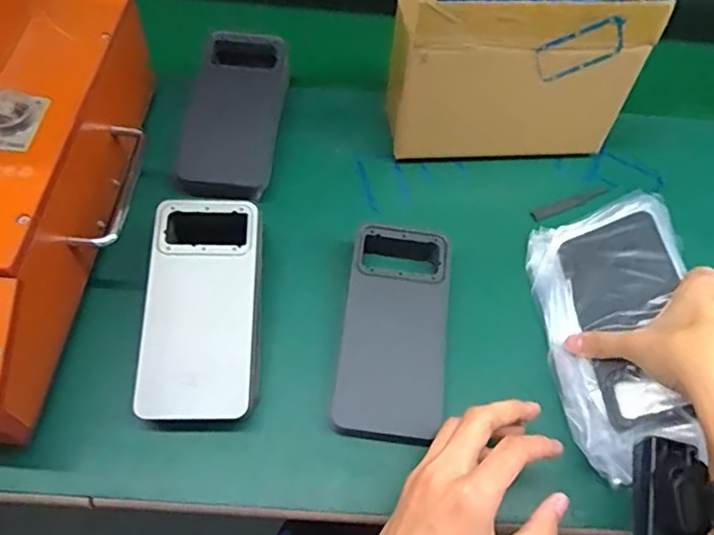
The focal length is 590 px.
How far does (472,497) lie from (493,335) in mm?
186

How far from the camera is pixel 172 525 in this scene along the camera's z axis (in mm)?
1089

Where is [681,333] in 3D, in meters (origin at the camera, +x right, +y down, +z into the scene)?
(0.193, 0.039, 0.350)

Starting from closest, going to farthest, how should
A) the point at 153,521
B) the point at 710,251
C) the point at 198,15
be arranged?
the point at 710,251
the point at 198,15
the point at 153,521

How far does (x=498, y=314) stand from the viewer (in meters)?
0.485

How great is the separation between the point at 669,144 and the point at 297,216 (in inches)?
13.94

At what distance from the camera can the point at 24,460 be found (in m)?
0.380

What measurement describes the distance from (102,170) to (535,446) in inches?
14.18

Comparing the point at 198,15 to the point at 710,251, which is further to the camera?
the point at 198,15

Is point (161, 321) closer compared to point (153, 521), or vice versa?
point (161, 321)

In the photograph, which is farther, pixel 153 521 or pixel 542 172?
pixel 153 521

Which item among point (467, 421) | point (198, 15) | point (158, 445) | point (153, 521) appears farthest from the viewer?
point (153, 521)

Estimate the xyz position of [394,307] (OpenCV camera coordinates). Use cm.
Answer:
(2.7, 3.0, 42.9)

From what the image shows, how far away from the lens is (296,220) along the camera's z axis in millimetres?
491

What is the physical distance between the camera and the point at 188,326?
40.1 centimetres

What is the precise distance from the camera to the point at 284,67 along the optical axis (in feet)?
1.775

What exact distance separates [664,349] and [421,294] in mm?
163

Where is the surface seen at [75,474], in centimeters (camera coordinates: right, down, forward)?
(-18.2, 13.4, 37.7)

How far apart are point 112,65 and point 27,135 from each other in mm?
97

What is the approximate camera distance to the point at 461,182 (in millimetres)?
534

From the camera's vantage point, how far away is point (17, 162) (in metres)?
0.371

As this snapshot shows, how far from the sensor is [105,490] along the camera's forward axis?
0.374 meters

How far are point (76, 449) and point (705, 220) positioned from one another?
1.754 feet
